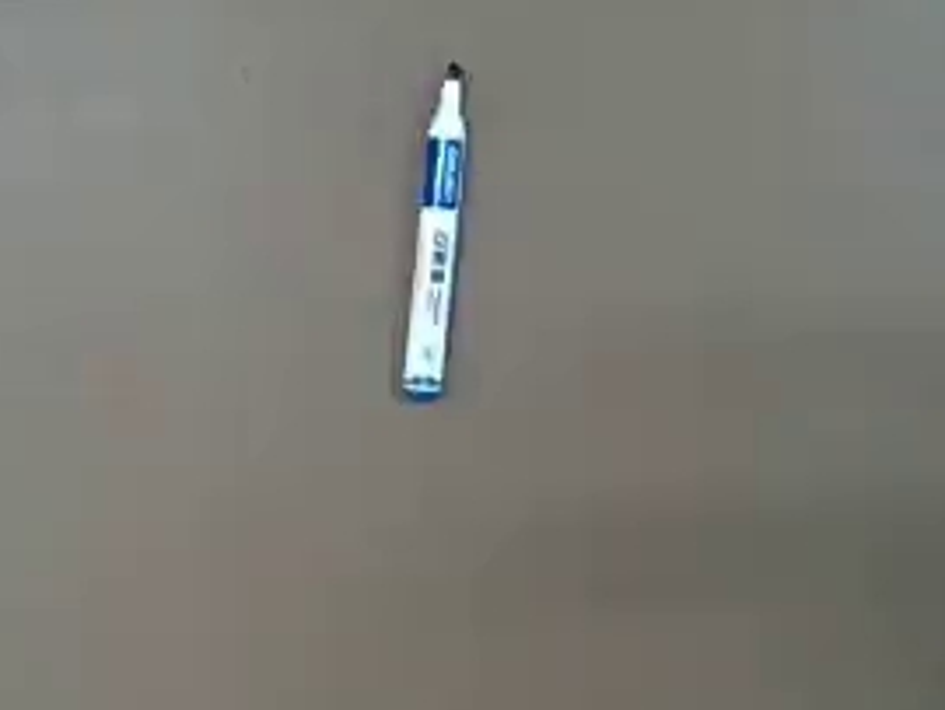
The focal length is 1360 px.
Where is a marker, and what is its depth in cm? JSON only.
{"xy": [449, 138], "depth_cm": 54.8}
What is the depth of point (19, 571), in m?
0.590
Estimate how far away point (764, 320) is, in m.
0.565
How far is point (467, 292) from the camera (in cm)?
56.6
